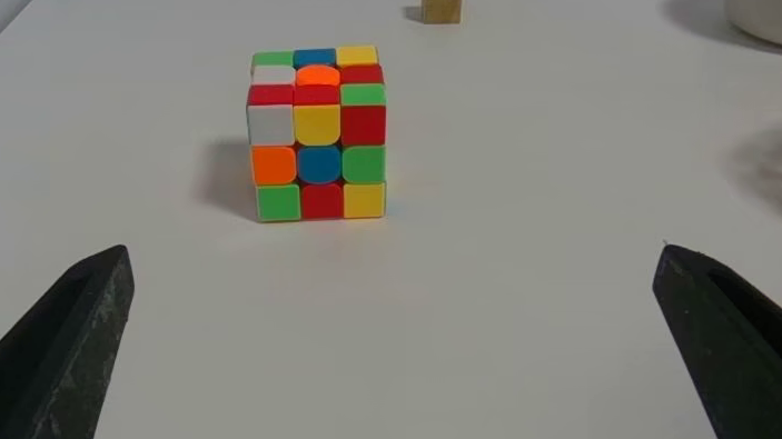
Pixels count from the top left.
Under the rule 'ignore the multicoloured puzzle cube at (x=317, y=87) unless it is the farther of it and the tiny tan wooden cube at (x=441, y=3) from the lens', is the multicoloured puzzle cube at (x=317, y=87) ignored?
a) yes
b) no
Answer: a)
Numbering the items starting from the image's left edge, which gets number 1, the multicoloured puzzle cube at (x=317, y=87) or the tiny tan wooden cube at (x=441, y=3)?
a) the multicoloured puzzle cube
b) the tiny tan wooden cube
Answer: a)
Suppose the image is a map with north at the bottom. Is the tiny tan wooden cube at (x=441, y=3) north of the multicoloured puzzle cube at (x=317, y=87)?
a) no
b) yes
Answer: a)
